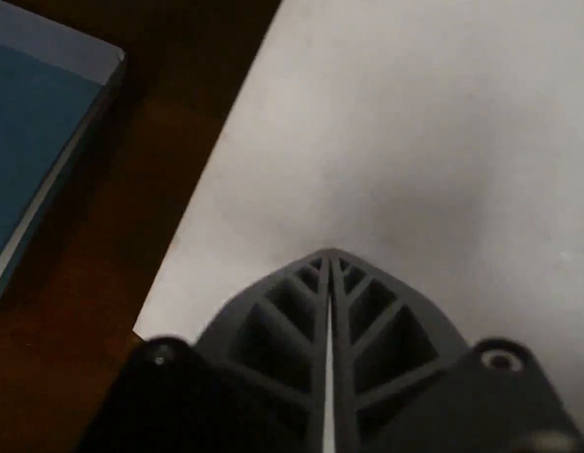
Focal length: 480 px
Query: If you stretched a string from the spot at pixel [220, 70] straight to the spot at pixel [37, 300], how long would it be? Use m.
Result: 0.144 meters.
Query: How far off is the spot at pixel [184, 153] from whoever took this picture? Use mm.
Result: 267 millimeters.
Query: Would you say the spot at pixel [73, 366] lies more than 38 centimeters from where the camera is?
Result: Nope.
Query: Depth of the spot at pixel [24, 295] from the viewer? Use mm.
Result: 205 millimeters.
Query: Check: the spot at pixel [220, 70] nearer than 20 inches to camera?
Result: Yep.
